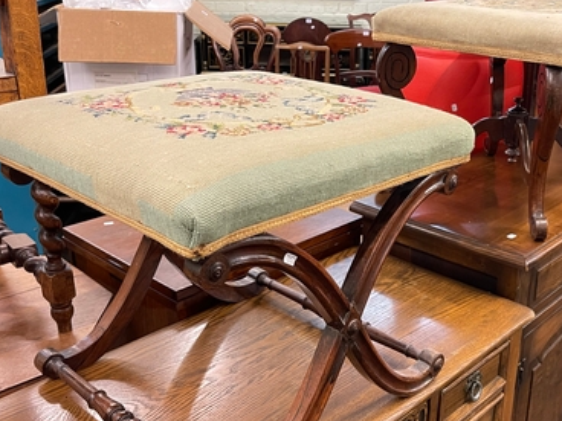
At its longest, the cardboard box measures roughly 46 cm.
